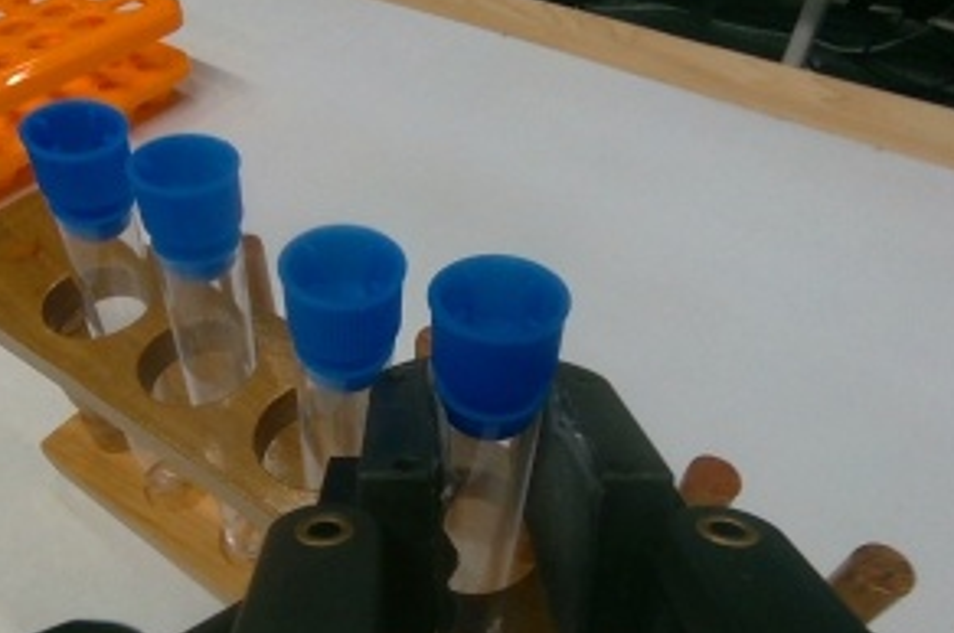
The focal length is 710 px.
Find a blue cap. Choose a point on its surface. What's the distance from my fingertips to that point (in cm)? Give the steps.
Where the fingertips would meet: at (469, 425), depth ≈ 11.2 cm
Blue cap: at (341, 265), depth ≈ 7.7 cm
Ahead = object depth − fingertip depth = 7.7 − 11.2 = -3.5 cm
Right of the fingertips ≈ -1.7 cm
Down from the fingertips ≈ -1.9 cm
Straight-line distance = √(ahead² + right² + down²) = √((-3.5)² + (-1.7)² + (-1.9)²) = 4.3 cm
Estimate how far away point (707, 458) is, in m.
0.130
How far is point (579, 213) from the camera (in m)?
0.296
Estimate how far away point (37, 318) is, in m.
0.142
